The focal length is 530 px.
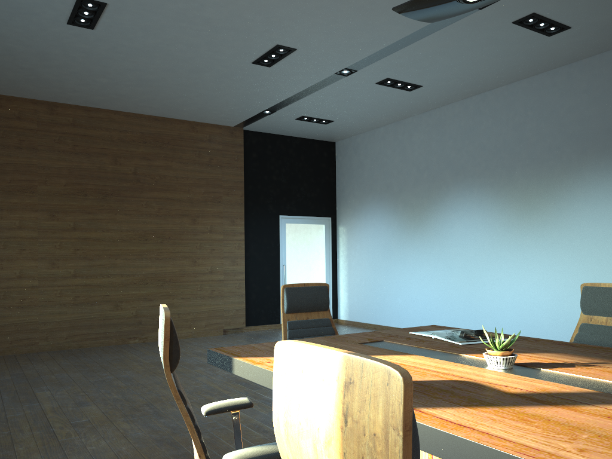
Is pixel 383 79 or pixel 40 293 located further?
pixel 40 293

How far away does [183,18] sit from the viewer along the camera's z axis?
528 cm

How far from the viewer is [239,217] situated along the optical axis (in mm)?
9545

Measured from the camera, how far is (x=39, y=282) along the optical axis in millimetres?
7780

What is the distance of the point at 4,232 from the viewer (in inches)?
297

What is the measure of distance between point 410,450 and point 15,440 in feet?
13.0

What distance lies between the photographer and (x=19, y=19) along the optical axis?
17.2ft

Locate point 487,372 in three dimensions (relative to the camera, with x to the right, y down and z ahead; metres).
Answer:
(0.78, 0.51, 2.26)

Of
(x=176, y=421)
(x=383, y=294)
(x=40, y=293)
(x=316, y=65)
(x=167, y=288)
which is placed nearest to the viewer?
(x=176, y=421)

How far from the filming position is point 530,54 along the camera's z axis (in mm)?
6318

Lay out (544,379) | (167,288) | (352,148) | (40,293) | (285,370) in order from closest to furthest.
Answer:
1. (285,370)
2. (544,379)
3. (40,293)
4. (167,288)
5. (352,148)

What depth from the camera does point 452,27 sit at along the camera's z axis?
5557mm

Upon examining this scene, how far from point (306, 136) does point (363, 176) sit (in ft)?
4.49

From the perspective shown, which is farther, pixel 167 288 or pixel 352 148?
pixel 352 148

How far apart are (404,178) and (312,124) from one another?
6.26 ft

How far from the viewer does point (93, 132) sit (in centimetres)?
822

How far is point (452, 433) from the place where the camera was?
1.48 meters

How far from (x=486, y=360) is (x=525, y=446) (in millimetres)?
1054

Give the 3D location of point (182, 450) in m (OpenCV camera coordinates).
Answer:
(-0.84, 1.34, 3.61)

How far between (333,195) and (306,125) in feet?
5.86

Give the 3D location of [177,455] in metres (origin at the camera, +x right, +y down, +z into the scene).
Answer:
(-0.85, 1.34, 3.52)

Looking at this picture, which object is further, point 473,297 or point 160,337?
point 473,297

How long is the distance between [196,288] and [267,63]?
415cm
